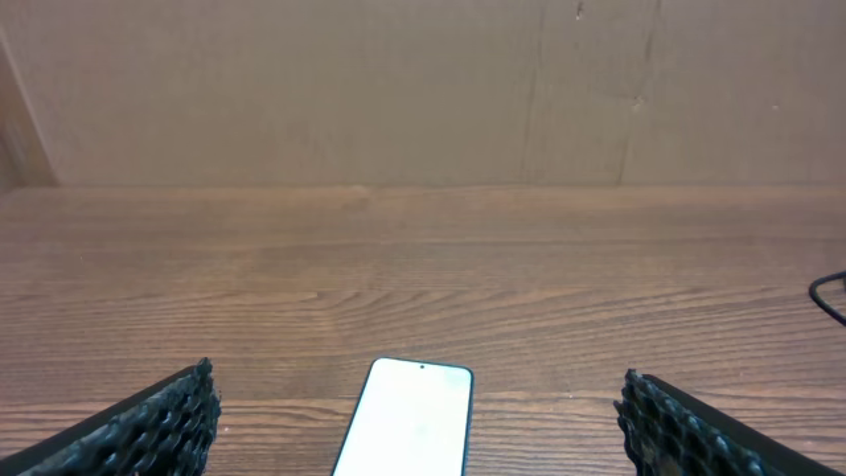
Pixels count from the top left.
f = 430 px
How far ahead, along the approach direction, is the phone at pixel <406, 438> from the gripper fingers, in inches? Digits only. 4.4
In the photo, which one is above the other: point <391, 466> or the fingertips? the fingertips
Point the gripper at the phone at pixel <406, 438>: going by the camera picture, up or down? down
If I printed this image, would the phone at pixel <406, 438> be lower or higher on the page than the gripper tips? lower
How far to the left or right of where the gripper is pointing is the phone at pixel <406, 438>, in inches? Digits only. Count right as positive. -0.4
